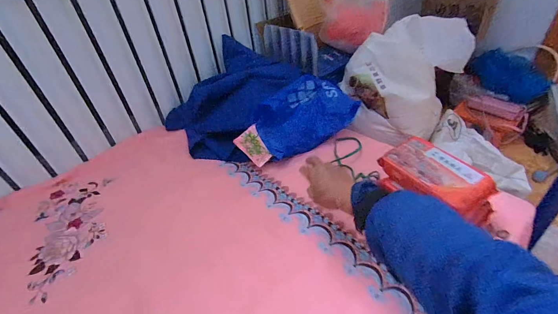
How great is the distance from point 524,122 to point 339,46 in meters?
1.047

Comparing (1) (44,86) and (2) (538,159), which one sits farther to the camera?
(2) (538,159)

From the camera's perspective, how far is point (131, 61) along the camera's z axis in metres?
0.822

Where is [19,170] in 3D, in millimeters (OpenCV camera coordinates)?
(-659, 36, 762)

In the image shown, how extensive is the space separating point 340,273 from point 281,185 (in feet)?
0.875

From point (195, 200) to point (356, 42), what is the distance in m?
0.794

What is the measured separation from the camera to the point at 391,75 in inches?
33.68

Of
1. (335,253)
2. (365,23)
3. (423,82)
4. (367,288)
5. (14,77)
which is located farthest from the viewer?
(365,23)

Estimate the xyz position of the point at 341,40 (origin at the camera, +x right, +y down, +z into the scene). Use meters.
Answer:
(0.240, -0.439, 1.050)

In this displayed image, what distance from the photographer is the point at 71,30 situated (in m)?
0.723

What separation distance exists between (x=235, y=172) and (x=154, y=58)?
434 mm

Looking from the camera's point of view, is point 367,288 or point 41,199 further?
point 41,199

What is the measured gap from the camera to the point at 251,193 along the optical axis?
0.694 m

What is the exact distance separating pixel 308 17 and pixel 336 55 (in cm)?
17.4

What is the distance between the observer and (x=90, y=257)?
1.984 feet

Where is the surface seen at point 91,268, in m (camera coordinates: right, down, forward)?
(-0.374, 0.223, 0.585)

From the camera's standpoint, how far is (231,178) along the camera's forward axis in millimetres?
752

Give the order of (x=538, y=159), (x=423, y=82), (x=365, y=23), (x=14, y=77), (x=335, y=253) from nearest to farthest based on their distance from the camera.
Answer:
(x=335, y=253)
(x=14, y=77)
(x=423, y=82)
(x=365, y=23)
(x=538, y=159)

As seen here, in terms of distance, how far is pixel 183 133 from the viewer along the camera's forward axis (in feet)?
2.990

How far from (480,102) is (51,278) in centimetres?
178.1

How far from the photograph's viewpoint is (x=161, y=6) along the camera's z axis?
83.0cm

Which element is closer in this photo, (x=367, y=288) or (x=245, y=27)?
(x=367, y=288)

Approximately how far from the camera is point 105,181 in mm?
783
